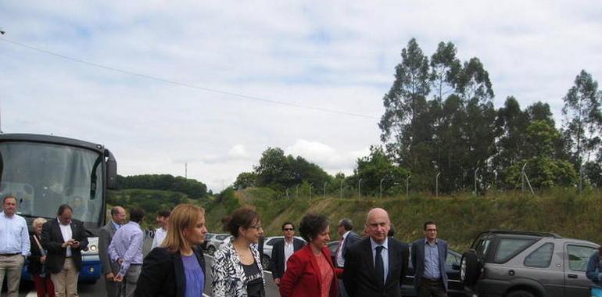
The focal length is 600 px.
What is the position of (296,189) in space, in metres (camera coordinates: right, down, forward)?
(-0.37, 3.52, 51.81)

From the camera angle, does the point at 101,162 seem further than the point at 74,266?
Yes

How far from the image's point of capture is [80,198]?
40.0 feet

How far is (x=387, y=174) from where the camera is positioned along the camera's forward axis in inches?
2018

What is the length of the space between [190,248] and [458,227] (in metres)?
25.3

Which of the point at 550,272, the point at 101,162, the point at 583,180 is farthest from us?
the point at 583,180

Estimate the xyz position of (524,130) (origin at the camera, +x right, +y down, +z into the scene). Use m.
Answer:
(20.39, -1.67, 54.97)

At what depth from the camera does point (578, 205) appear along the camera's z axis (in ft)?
78.4

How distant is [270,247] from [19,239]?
1513 cm

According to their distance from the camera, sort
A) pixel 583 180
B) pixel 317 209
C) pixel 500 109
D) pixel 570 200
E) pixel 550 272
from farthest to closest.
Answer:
pixel 500 109 → pixel 317 209 → pixel 583 180 → pixel 570 200 → pixel 550 272

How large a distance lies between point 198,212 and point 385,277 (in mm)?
2007

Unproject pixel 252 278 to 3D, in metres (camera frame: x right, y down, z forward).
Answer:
(-0.38, 1.03, 4.77)

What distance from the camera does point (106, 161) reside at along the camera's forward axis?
42.0 feet

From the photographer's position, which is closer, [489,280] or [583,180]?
[489,280]

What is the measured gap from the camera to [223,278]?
458 centimetres

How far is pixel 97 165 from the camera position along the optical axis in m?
12.6

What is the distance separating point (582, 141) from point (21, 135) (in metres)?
48.7

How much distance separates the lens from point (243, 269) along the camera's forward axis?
186 inches

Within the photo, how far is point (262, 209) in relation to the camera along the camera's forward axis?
53.3 metres

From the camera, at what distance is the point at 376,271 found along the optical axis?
5363 mm

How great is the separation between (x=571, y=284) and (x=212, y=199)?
67.5 m

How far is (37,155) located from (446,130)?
45.7 metres

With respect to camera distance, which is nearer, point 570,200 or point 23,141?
point 23,141
